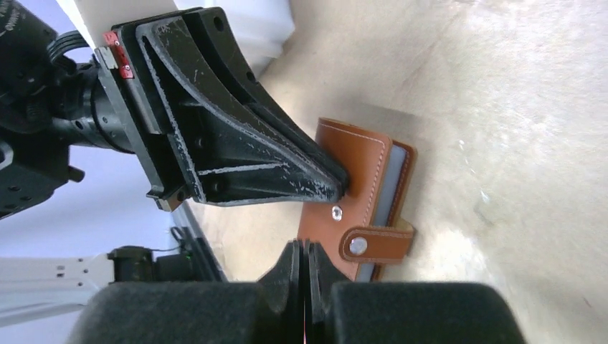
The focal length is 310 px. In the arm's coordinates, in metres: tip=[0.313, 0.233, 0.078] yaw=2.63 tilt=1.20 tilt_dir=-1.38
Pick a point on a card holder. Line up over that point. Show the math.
Card holder: pixel (360, 229)
Going straight down, the gripper lands at: (365, 224)
Offset right in the picture: about 0.005 m
Offset up in the picture: about -0.002 m
Picture right, in the arm's axes = (cos(yaw), sin(yaw)) = (cos(2.63), sin(2.63)) = (-0.872, 0.490)
Picture up, in the arm's axes = (-sin(yaw), cos(yaw)) = (-0.490, -0.872)
Move = offset right * picture right + offset up * picture up = 0.005 * (-0.872, 0.490) + (-0.002) * (-0.490, -0.872) = (-0.003, 0.004) m
New position = tip + move = (0.313, 0.233) + (-0.003, 0.004) = (0.310, 0.237) m
Distance to move = sqrt((-0.003)^2 + 0.004^2) = 0.005 m
Lined up to begin with (within 0.02 m)? 0.005 < 0.02, so yes
